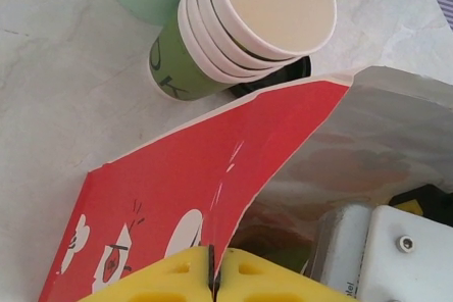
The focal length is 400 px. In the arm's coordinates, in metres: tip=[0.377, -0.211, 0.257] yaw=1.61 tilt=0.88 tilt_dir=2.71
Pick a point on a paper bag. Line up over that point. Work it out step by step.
Paper bag: pixel (380, 136)
Where the gripper would land: (62, 253)
Error right in the image ~ 0.071 m
Error up in the image ~ 0.042 m
Image right, in the arm's axes = (cos(yaw), sin(yaw)) = (cos(1.61), sin(1.61)) = (-0.039, 0.999)
Image up, in the arm's axes = (-sin(yaw), cos(yaw)) = (-0.999, -0.039)
Move = error right * image right + error up * image up = 0.071 * (-0.039, 0.999) + 0.042 * (-0.999, -0.039) = (-0.045, 0.069) m
Target = tip + move = (0.377, -0.211) + (-0.045, 0.069) = (0.332, -0.142) m
Length of the move = sqrt((-0.045)**2 + 0.069**2) = 0.082 m
Already lined up (within 0.02 m)? 0.082 >= 0.02, so no
